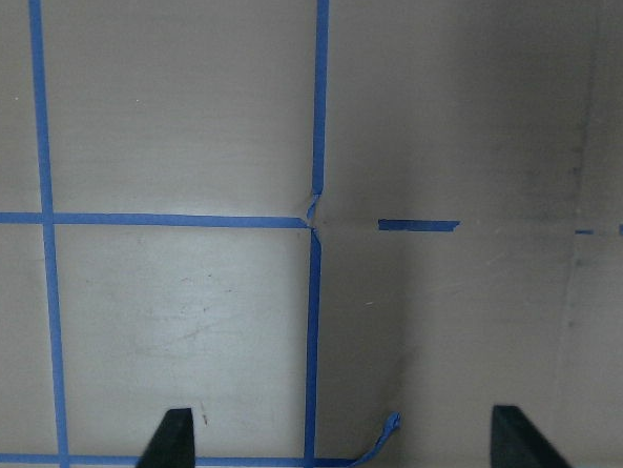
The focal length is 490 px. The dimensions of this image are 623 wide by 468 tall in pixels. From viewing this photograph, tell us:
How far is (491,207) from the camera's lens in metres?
0.444

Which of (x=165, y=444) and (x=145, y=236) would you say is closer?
(x=165, y=444)

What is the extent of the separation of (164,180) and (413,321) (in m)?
0.264

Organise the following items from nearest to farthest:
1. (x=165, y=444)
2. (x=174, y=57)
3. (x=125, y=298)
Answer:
(x=165, y=444), (x=174, y=57), (x=125, y=298)

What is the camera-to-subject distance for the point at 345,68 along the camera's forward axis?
0.420m

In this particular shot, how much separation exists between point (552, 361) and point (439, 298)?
0.130 metres

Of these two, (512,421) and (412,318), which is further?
(412,318)

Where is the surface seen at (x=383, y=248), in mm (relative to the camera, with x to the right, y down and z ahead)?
(67, 14, 448)

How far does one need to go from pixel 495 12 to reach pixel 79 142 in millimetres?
377

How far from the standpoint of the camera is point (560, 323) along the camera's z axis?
466 mm

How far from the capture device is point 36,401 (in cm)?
46.7

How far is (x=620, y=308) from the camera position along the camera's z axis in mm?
464

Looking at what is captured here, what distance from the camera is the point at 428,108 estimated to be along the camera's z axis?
0.428 m

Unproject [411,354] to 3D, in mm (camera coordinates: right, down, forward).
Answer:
(96, 116, 467)

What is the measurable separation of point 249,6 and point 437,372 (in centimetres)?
37.5

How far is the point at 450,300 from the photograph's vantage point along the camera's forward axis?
18.07 inches

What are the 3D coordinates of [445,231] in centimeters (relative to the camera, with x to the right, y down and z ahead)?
(12.4, -0.2, 44.7)

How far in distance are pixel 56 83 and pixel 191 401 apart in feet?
1.030

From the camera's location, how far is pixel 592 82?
1.401ft

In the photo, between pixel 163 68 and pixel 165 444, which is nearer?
pixel 165 444

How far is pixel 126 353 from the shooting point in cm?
46.1

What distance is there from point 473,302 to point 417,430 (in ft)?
0.461

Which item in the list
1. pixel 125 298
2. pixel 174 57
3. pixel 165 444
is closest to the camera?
pixel 165 444
